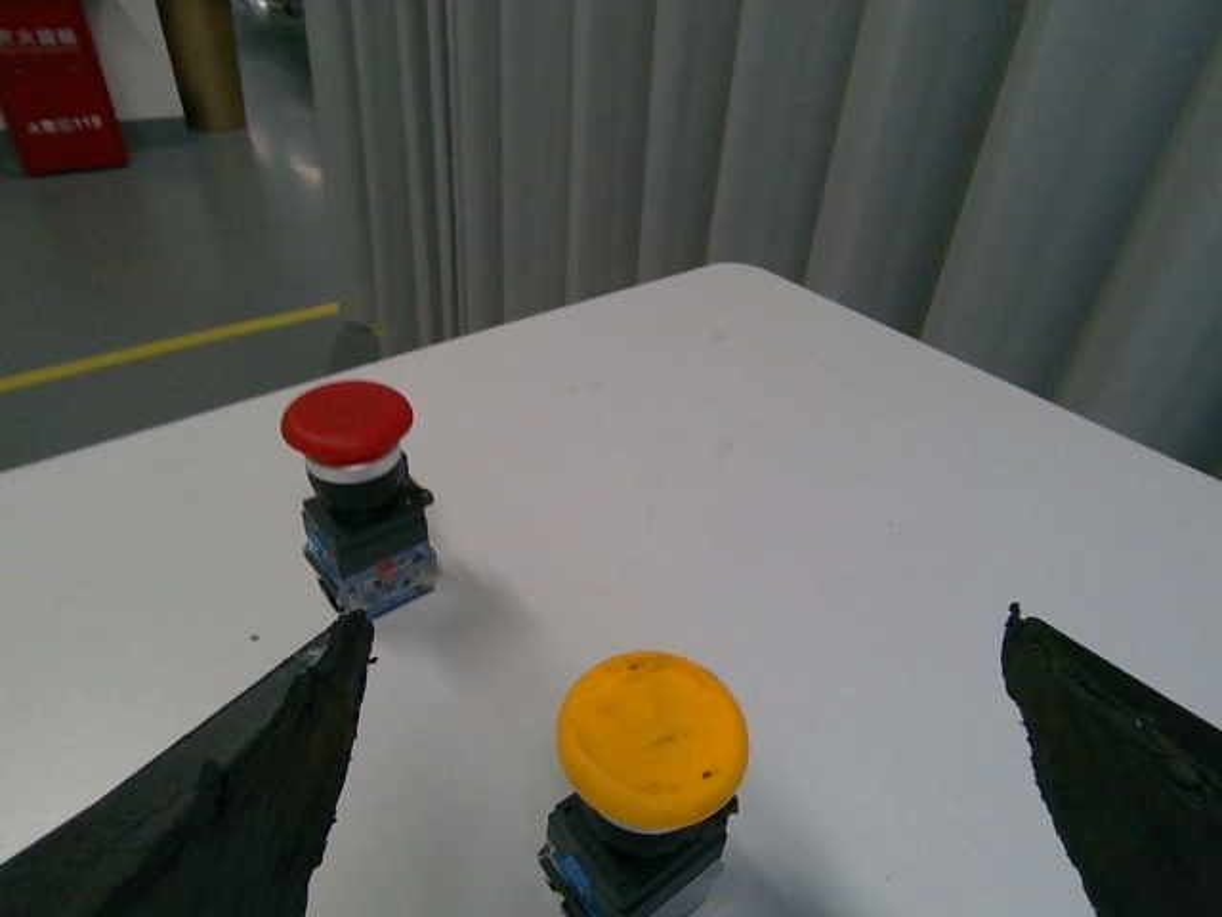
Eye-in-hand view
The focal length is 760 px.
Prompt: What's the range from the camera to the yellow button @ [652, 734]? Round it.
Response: ~15 centimetres

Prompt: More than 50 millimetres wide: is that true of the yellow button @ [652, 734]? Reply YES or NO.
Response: NO

